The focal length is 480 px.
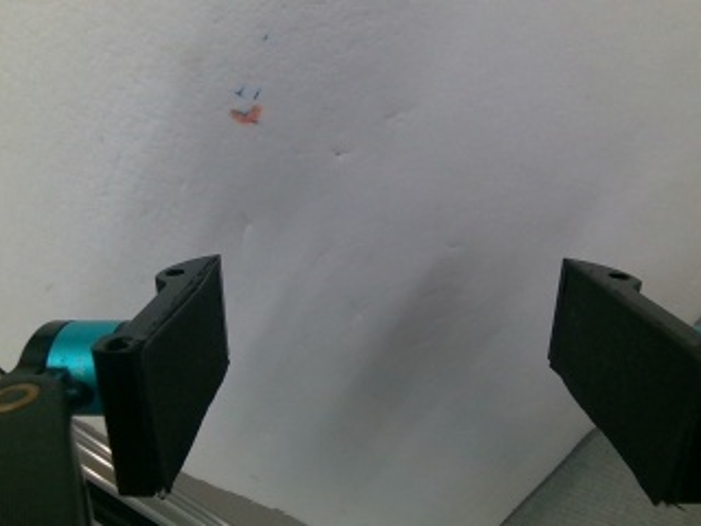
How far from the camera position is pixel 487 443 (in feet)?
0.592

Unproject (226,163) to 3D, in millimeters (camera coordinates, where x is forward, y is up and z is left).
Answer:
(157, 33, 41)

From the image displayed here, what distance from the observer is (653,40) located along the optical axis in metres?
0.135

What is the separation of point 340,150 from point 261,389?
9.5cm

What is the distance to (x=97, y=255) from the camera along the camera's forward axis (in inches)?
6.77

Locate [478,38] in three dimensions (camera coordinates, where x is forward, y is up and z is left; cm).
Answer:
(13.9, 6.6, -3.7)

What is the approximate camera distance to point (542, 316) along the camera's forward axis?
163 mm

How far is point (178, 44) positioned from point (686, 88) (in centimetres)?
15.3

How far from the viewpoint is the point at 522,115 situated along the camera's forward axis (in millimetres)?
144

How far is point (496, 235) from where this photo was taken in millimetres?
156

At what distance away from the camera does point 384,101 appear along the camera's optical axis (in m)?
0.147

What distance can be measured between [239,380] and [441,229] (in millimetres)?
95

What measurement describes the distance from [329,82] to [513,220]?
0.073 m

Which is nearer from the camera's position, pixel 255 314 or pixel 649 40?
pixel 649 40

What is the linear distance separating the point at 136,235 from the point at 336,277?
0.239 ft

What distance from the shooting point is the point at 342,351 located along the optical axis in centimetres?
17.4

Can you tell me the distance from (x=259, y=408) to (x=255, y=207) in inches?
3.14

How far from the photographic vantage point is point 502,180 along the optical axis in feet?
0.493

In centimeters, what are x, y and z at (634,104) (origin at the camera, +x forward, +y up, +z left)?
(14.0, 4.7, -8.3)
